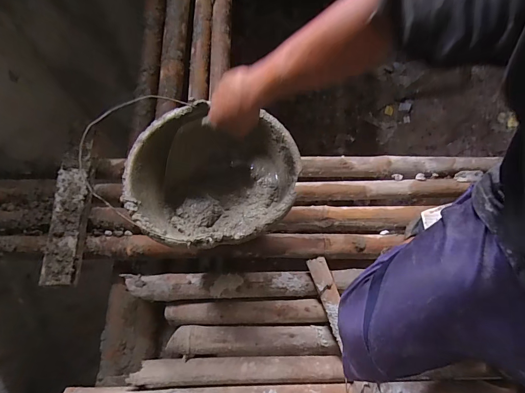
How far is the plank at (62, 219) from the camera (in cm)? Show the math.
Endpoints: (78, 168), (57, 286)
Real size ≈ 25.1 cm
Apparent size = √((78 − 57)² + (286 − 168)²) = 120 px
Focal length ≈ 330 px
Distance = focal length × real size / apparent size = 330 × 25.1 / 120 = 69.0 cm
